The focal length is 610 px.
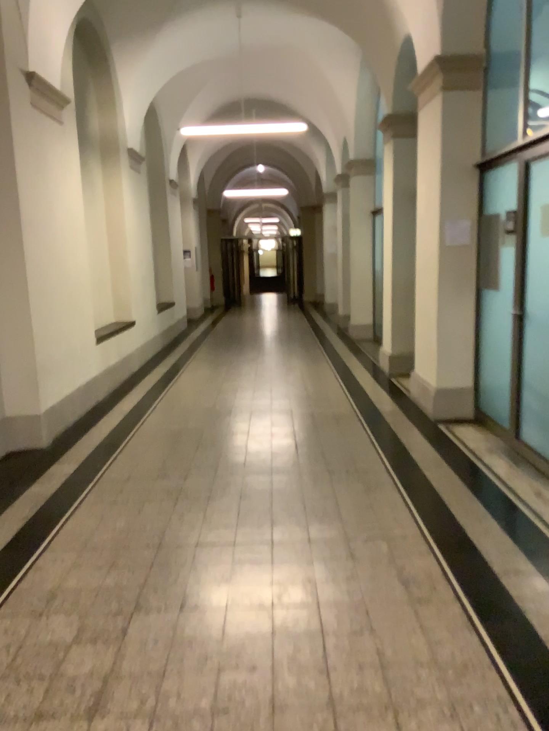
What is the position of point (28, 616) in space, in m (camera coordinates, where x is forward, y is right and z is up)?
(2.56, -1.04, -1.10)

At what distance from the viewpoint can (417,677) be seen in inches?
83.9

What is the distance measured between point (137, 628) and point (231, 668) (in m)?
0.48

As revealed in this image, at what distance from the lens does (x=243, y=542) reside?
316cm

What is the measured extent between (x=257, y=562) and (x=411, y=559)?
75 cm

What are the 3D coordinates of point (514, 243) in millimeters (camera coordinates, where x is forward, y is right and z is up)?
(4340, 1731, 824)

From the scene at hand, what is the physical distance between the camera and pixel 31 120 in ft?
15.9

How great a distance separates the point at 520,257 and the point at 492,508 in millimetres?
1858

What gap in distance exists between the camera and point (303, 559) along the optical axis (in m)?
2.96

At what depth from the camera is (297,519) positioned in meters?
3.41

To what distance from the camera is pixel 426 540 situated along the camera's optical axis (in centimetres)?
312

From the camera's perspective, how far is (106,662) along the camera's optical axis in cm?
227

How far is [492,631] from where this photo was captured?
7.79 feet

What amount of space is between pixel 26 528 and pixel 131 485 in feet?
2.39

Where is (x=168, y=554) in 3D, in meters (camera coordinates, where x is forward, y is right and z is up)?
(3.06, -0.53, -0.99)

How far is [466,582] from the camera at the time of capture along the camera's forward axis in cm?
272

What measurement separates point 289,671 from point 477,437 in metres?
3.10
